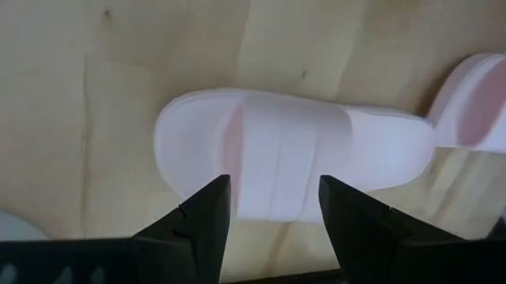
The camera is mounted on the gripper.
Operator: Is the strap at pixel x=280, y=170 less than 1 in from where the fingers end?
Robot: No
